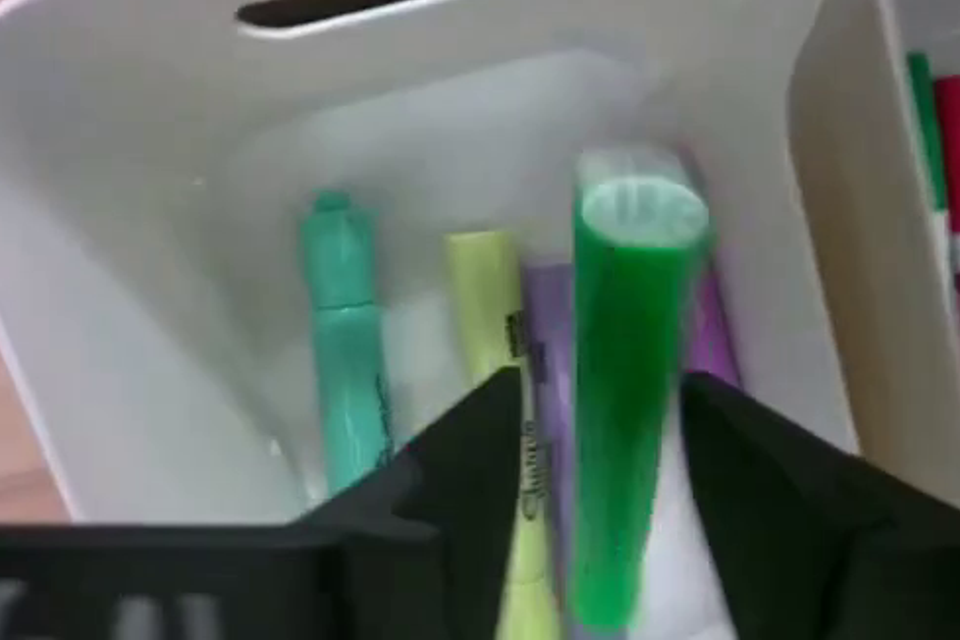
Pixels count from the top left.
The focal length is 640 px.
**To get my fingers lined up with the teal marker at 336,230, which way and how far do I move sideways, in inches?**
left 2.5

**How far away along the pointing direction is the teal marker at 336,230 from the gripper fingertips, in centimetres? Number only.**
5.2

